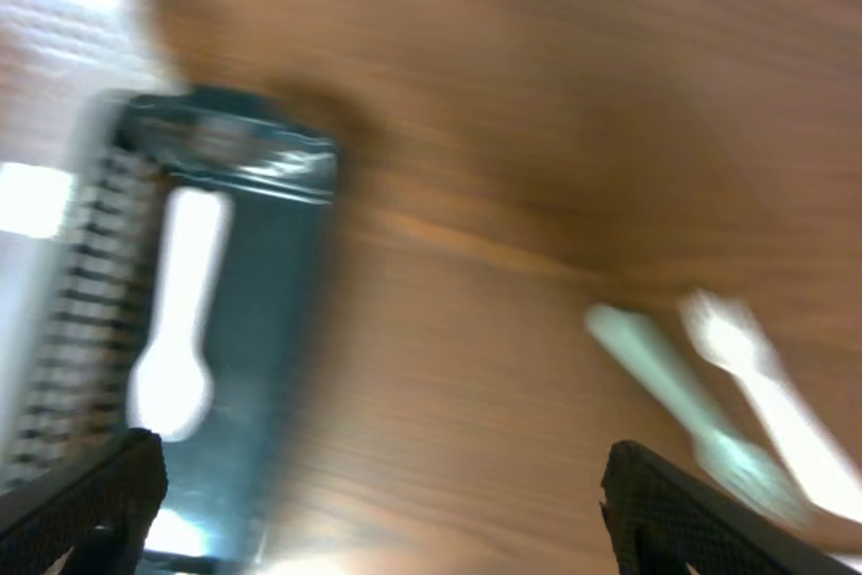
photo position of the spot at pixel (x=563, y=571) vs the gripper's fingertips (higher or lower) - lower
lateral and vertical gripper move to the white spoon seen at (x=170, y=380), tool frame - left: 13.6 cm; down: 12.2 cm
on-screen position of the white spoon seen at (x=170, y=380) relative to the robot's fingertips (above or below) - above
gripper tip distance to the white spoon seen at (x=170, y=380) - 27.4 cm
